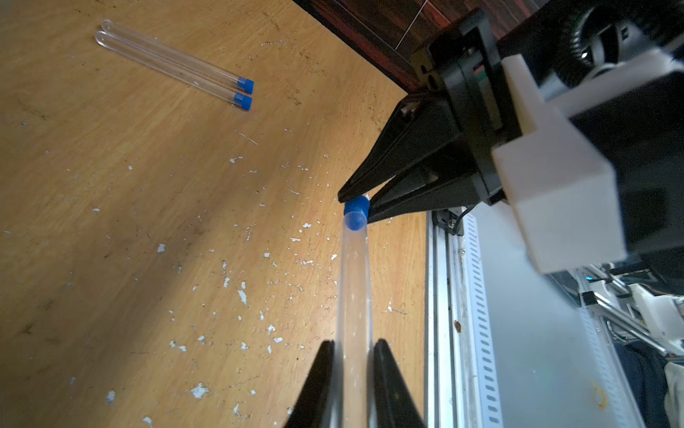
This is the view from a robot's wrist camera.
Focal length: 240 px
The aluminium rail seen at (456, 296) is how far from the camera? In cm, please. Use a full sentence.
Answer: In camera coordinates, the aluminium rail seen at (456, 296) has a depth of 38.5 cm.
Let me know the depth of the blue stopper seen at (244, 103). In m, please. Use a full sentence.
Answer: Seen from the camera, the blue stopper seen at (244, 103) lies at a depth of 0.322 m.
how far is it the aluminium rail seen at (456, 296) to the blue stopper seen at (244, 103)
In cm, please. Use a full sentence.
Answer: The distance of the aluminium rail seen at (456, 296) from the blue stopper seen at (244, 103) is about 41.2 cm.
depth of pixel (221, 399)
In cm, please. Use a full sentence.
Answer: From the viewpoint of this photo, pixel (221, 399) is 19.3 cm away.
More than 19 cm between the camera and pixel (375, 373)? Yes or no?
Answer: no
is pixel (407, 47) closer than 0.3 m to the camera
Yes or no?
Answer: no
